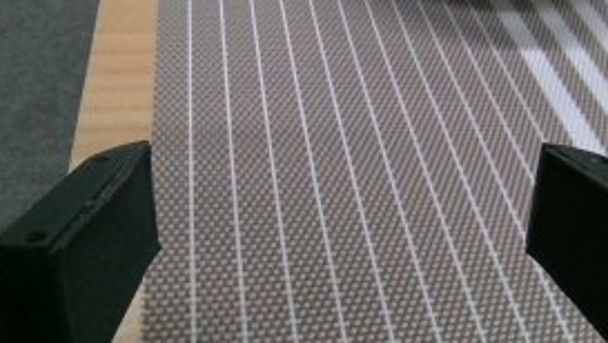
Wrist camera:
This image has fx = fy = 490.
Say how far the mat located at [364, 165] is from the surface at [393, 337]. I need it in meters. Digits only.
0.055

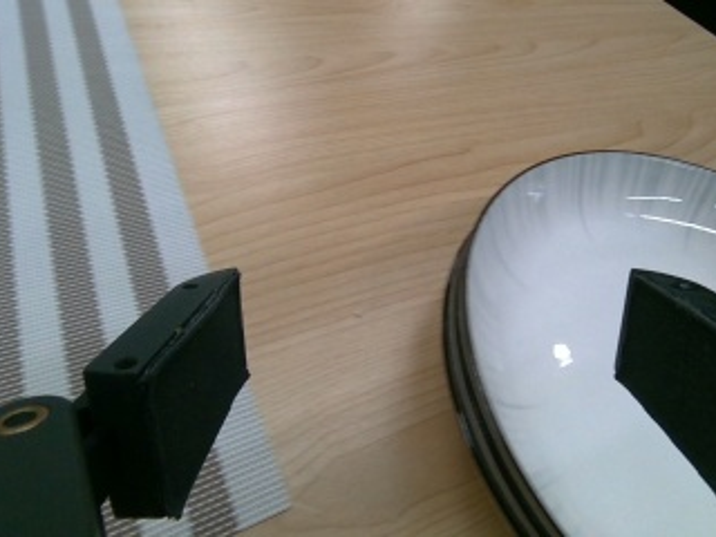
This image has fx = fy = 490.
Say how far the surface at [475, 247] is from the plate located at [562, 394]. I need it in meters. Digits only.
0.058

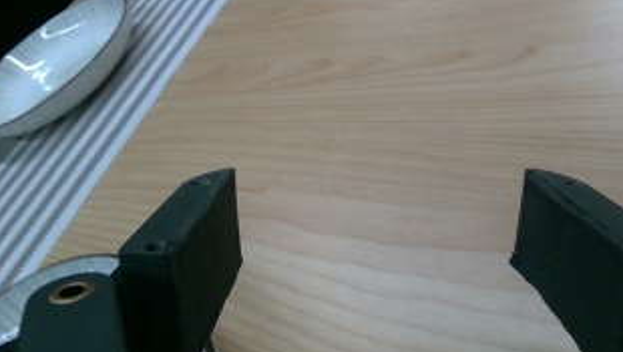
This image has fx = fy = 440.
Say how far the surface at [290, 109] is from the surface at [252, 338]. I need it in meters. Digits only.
0.133

